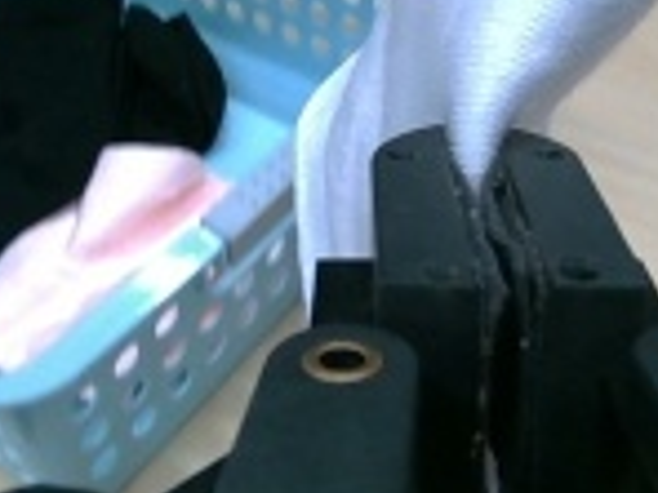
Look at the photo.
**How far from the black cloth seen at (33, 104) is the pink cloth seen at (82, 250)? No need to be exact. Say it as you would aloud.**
Eighty-three millimetres.

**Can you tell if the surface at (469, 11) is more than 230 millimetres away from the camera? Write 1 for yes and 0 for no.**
0

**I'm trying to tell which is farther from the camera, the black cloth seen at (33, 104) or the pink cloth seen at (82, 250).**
The black cloth.

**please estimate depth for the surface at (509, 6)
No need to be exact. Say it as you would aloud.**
One hundred eleven millimetres.

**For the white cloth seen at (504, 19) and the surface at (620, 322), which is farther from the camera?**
The white cloth seen at (504, 19).

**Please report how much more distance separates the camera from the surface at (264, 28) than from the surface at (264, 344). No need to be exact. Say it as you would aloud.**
Seventy-seven millimetres.

